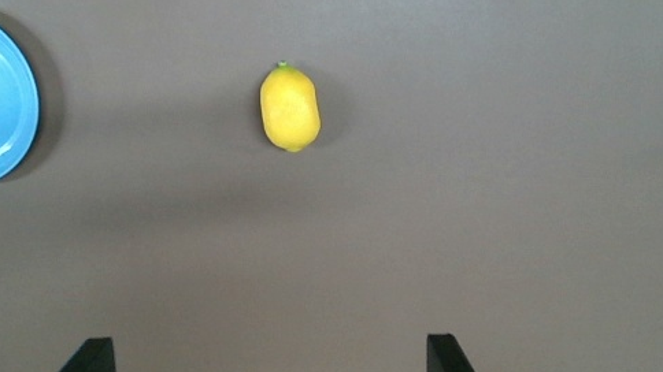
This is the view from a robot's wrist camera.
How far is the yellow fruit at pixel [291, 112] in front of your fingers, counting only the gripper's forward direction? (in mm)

369 mm.

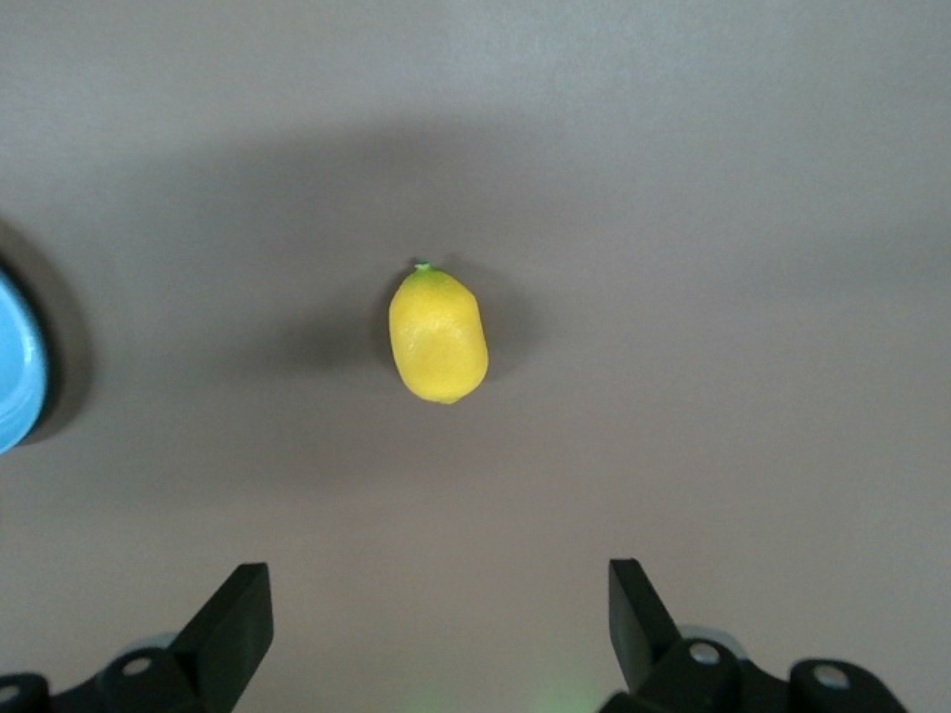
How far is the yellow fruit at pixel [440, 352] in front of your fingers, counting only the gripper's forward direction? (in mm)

190 mm.

